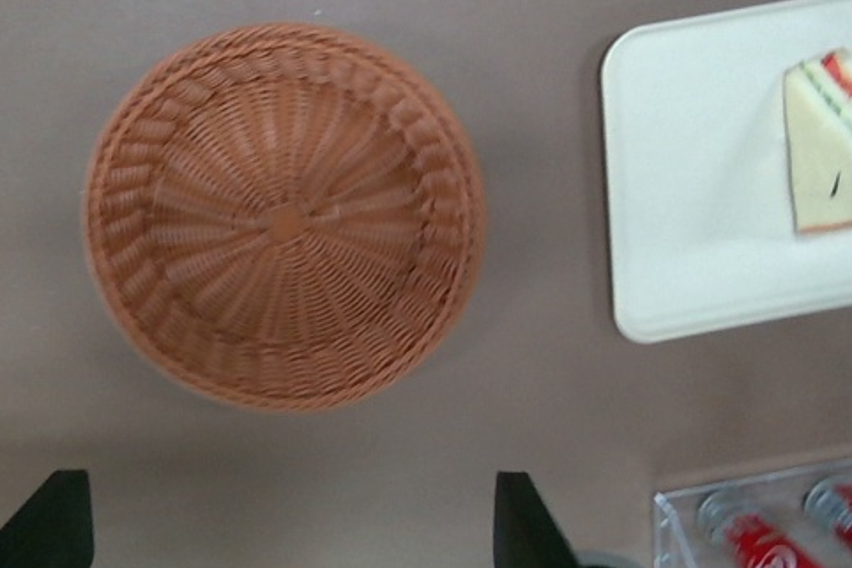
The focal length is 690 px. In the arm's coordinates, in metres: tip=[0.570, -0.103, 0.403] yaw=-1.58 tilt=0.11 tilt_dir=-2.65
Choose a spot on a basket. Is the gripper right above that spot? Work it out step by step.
Basket: pixel (287, 214)
Going straight down, the gripper lands at: (303, 198)
Gap right in the picture ~ -0.013 m
Gap up in the picture ~ -0.012 m
Picture right, in the arm's axes = (cos(yaw), sin(yaw)) = (cos(-1.58), sin(-1.58)) = (-0.009, -1.000)
Picture up, in the arm's axes = (-sin(yaw), cos(yaw)) = (1.000, -0.009)
Move = gap right * picture right + gap up * picture up = -0.013 * (-0.009, -1.000) + (-0.012) * (1.000, -0.009) = (-0.012, 0.013) m
Target = tip + move = (0.570, -0.103) + (-0.012, 0.013) = (0.558, -0.090) m
Length of the move = sqrt((-0.012)**2 + 0.013**2) = 0.018 m
Lined up (within 0.02 m)? 0.018 < 0.02, so yes
